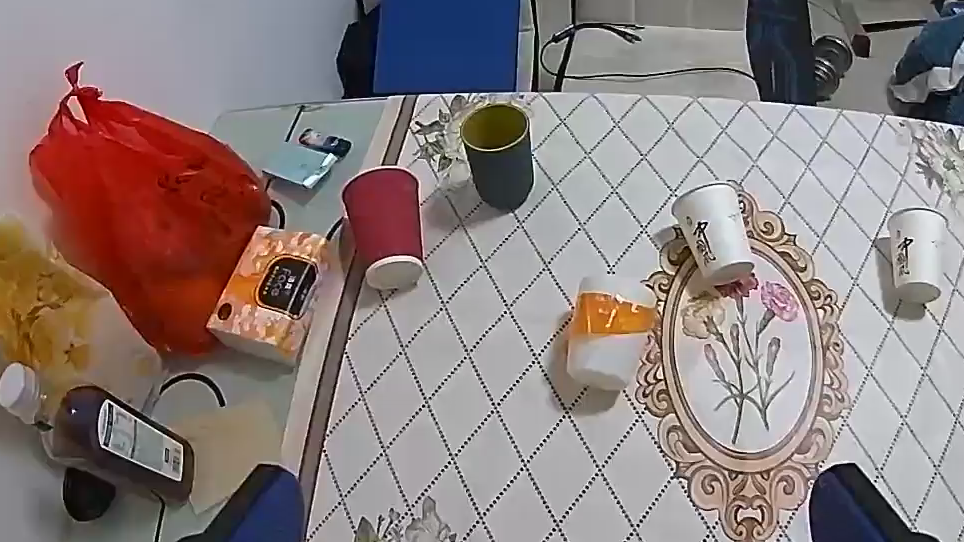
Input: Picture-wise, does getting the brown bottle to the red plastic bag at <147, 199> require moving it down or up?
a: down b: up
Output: b: up
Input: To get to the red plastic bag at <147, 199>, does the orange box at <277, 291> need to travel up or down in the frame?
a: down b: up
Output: b: up
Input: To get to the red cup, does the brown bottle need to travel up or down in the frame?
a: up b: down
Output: a: up
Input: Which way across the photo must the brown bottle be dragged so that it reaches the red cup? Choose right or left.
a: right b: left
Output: a: right
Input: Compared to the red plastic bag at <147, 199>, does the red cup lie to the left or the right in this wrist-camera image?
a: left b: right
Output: b: right
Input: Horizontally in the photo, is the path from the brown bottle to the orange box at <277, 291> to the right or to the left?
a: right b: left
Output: a: right
